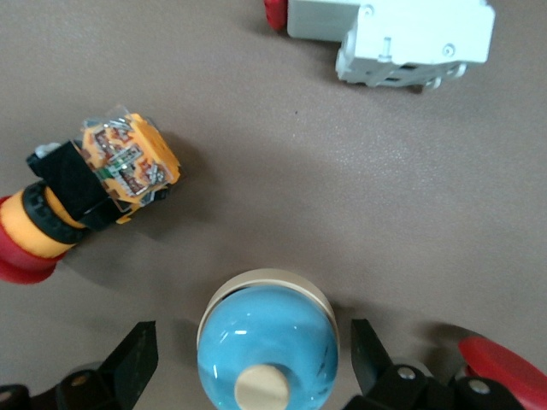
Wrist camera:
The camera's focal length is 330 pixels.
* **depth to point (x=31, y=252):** 12.3 centimetres
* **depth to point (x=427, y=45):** 10.4 centimetres
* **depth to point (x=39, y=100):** 14.4 centimetres
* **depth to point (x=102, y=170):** 12.0 centimetres
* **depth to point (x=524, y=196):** 14.5 centimetres
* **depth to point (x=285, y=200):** 14.8 centimetres
